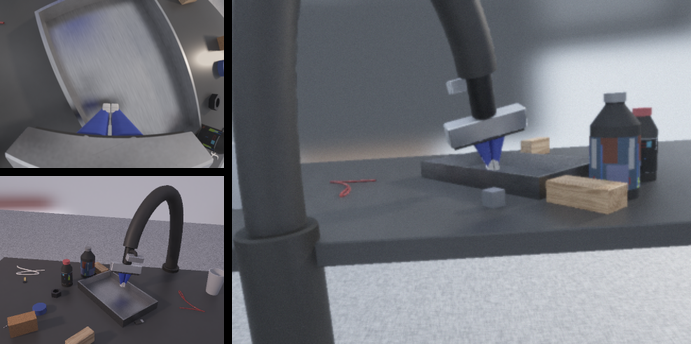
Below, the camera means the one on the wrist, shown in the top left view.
From where the camera sits, does the nut seen at column 213, row 101 lie nearer than the tray seen at column 120, row 62? Answer yes or no. no
Between the cylinder seen at column 221, row 68 and the bottle seen at column 212, row 138, what's closest to the camera? the bottle
I want to know how far the spot at pixel column 60, row 50 is from the tray seen at column 120, row 62. I need it in meters. 0.091m
Report the point-to-point distance between the nut seen at column 213, row 101 and the bottle seen at column 212, row 138. I need it in meters. 0.096m
How far into the scene is the spot at pixel column 181, row 43, counting from the camera, in meters? 0.195m
The spot at pixel column 60, row 50 — depth, in meters? 0.150m
Camera distance of the spot at pixel column 10, row 64, in meters? 0.135m
I'd like to know the distance between the spot at pixel column 19, row 102 and the cylinder seen at column 221, row 68. I need it in meters. 0.464m
